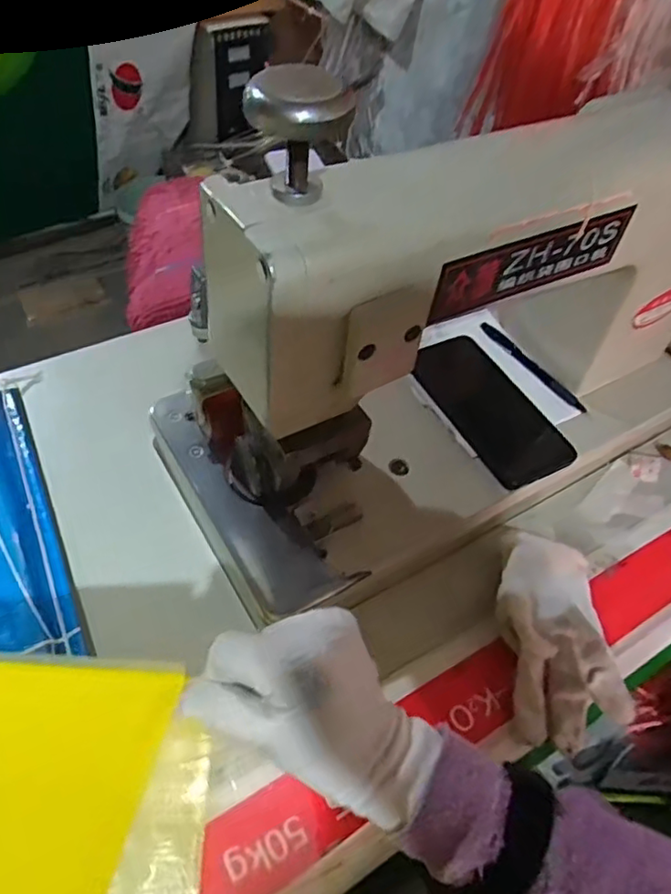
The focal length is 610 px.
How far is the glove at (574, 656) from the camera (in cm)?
47.3
